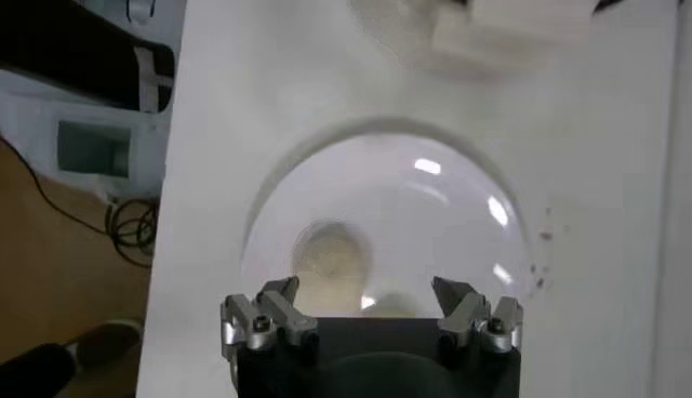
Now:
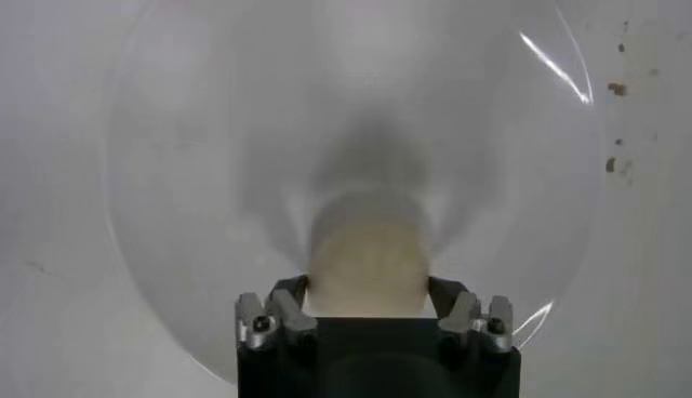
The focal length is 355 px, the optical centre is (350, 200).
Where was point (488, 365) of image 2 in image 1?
on the gripper
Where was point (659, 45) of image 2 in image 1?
[571, 211]
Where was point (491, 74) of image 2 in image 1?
[467, 224]
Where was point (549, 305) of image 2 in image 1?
hidden
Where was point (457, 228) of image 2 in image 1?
[442, 317]
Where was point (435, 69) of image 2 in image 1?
[433, 220]
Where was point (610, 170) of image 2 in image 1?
[541, 285]
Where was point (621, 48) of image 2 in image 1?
[548, 211]
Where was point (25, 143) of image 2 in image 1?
[191, 248]
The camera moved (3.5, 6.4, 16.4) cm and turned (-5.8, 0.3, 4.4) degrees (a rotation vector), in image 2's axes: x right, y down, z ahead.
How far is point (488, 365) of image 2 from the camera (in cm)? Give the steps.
Same point in image 1: it moves with the camera, so can't triangulate
Estimated depth ≈ 13.6 cm
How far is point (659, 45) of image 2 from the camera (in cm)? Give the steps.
Same point in image 1: (571, 211)
Lens distortion: small
Corrected for the turn = (571, 211) rotated by (5.8, -0.3, -4.4) degrees = (568, 158)
Shift in y = 158 - 45 = 113 px
Pixels from centre = 158 - 200 = -42 px
Depth = (focal length · move down - pixels from centre · move ahead) / shift = (355 · 6.4 - (-42) · 16.4) / 113 = (2272 - (-688.8)) / 113 = 2960.8 / 113 = 26.2 cm
